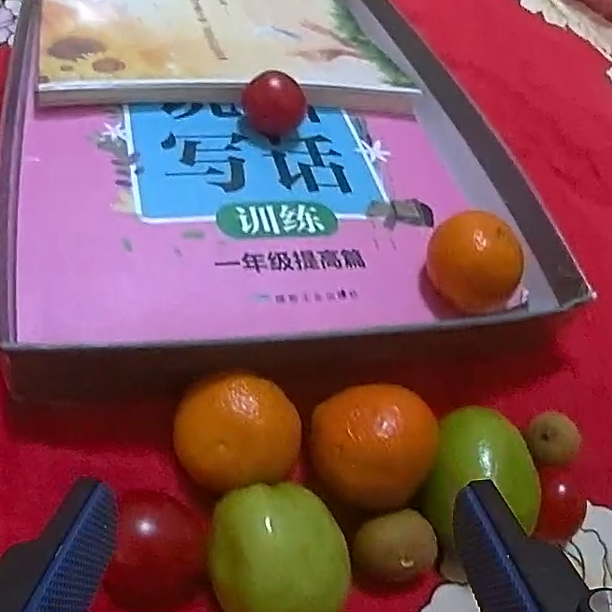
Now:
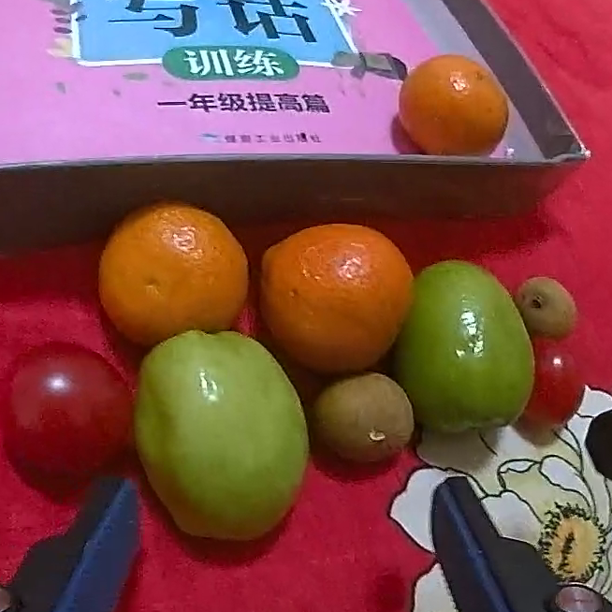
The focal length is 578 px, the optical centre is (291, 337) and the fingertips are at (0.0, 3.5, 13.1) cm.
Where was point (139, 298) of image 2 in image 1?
[212, 457]
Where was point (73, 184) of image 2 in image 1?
[152, 359]
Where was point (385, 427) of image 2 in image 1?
[413, 554]
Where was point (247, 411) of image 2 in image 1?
[301, 546]
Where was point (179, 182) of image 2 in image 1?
[243, 356]
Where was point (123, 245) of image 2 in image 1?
[196, 410]
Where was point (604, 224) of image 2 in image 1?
[610, 349]
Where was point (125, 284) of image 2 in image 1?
[199, 443]
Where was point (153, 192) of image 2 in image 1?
[220, 361]
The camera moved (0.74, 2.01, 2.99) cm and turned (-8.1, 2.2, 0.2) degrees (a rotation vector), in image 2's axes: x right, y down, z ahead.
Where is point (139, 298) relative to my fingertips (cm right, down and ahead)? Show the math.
Same point in image 1: (212, 457)
Lens distortion: small
With the camera's turn undone = (212, 457) rotated by (8.1, -2.2, -0.2) degrees = (191, 374)
Parallax in y = 374 - 298 = 76 px
Pixels from centre = 374 - 337 = 37 px
Depth = (focal length * move down - pixels from centre * move ahead) / parallax = (578 * 2.01 - 37 * 2.99) / 76 = (1161.78 - 110.63) / 76 = 1051.15 / 76 = 13.8 cm
Right of the camera = (x - centre x) * depth / focal length = (139 - 291) * 13.8 / 578 = -3.6 cm
Down from the camera = (y - centre y) * depth / focal length = (298 - 337) * 13.8 / 578 = -0.9 cm
From the fingertips = (right, down, depth) - fingertips = (-3.6, -0.9, 13.8) - (0.0, 3.5, 13.1) = (-3.6, -4.4, 0.7) cm
Between the fingers? no
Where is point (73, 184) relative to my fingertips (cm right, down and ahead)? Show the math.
Same point in image 1: (152, 359)
Lens distortion: too large to triangulate
Estimated depth ~ 12.7 cm
Right of the camera ~ -5.2 cm
Down from the camera ~ -3.6 cm
From the fingertips = (right, down, depth) - fingertips = (-5.2, -3.6, 12.7) - (0.0, 3.5, 13.1) = (-5.2, -7.1, -0.4) cm
Between the fingers? no
